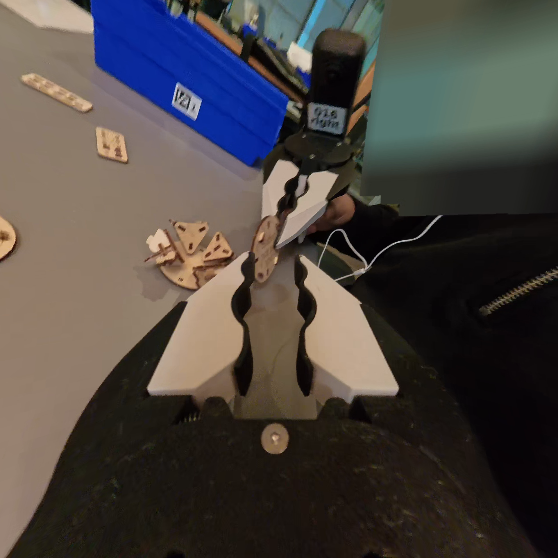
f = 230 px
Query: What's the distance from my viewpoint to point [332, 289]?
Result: Its depth is about 10 centimetres.
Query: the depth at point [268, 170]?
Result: The camera is 23 centimetres from point [268, 170].
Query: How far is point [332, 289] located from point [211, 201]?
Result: Best guess: 24 centimetres.
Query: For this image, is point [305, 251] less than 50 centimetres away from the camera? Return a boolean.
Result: True
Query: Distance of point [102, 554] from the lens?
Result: 4 centimetres or so.
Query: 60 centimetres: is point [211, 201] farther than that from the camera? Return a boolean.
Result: False
